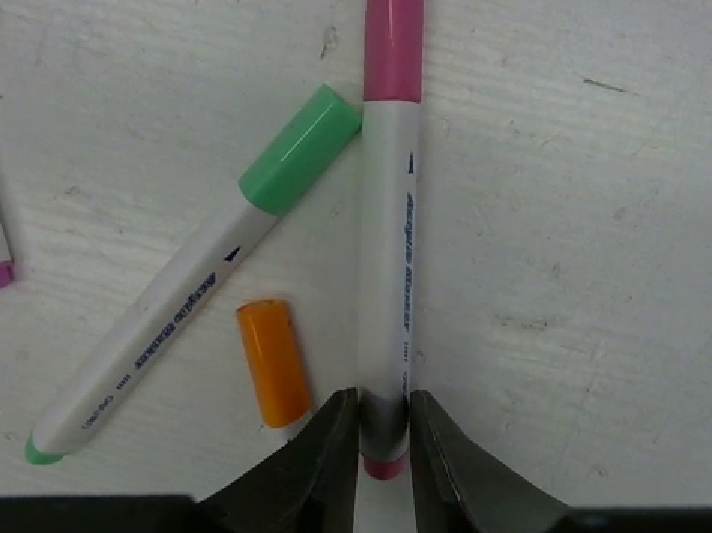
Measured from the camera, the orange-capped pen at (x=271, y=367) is six inches away.
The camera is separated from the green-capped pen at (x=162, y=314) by six inches.
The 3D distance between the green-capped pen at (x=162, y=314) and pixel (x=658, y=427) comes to five inches.
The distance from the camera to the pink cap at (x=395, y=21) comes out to five inches.
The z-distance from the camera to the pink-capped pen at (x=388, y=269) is five inches.
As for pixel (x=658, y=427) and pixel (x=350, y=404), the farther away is pixel (x=658, y=427).
